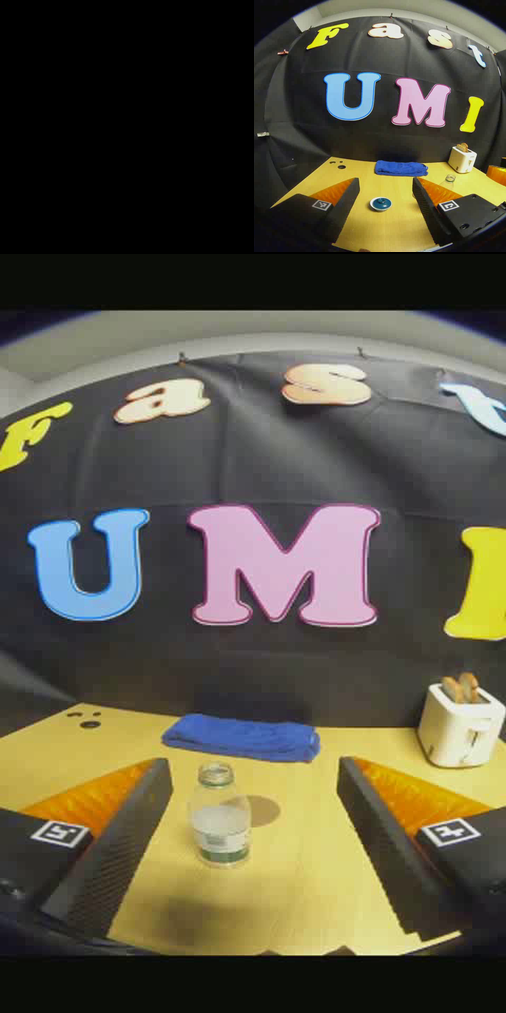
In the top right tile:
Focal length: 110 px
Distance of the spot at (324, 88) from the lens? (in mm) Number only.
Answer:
585
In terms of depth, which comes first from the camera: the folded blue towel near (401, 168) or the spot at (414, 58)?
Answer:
spot at (414, 58)
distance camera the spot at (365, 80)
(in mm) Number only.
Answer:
572
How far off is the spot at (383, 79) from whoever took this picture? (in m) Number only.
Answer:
0.574
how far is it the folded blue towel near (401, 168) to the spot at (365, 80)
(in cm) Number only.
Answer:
66.8
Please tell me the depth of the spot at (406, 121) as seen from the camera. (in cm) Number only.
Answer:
63.8
